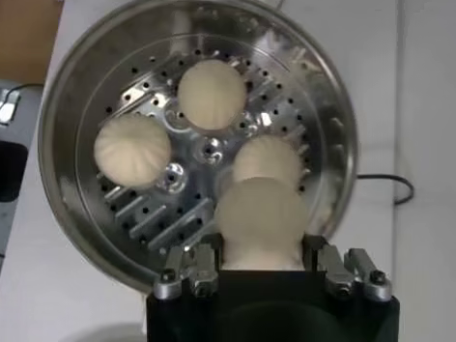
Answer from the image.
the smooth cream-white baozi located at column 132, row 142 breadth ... 73 millimetres
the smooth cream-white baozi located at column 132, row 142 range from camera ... 309 millimetres
